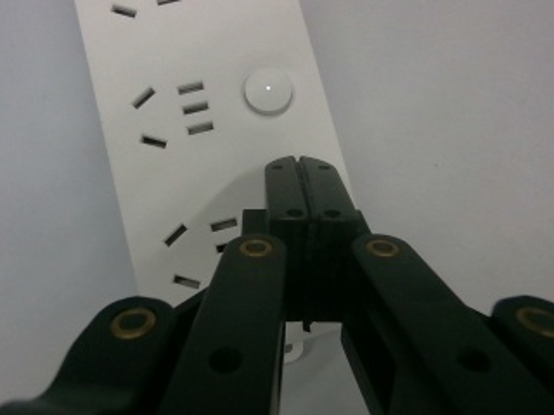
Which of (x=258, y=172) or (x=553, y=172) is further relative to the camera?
(x=553, y=172)

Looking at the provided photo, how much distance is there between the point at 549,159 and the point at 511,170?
0.016m

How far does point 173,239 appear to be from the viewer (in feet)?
0.371

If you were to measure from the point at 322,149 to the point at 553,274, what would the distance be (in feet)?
0.341

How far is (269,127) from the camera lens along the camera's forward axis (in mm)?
117

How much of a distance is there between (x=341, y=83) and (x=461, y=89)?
0.156 ft

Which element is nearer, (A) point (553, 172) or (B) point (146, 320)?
(B) point (146, 320)

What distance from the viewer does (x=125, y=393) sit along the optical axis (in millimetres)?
49

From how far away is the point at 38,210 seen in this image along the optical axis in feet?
0.448

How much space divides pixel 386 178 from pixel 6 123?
0.146 m

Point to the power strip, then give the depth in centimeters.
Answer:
[199, 130], 11.6 centimeters

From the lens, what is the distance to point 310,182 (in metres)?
0.093

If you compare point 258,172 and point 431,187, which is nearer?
point 258,172

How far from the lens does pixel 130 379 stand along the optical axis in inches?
1.99

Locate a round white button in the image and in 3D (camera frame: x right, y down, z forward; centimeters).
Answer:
(269, 90), at (-0.2, -3.6, 11.6)

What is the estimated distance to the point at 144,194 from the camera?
0.374ft

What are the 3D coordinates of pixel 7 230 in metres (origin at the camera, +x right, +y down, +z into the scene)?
(-0.099, 0.009, 0.135)

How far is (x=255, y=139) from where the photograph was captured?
116mm

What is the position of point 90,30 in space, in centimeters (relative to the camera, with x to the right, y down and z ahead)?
(-5.9, -5.7, 11.8)
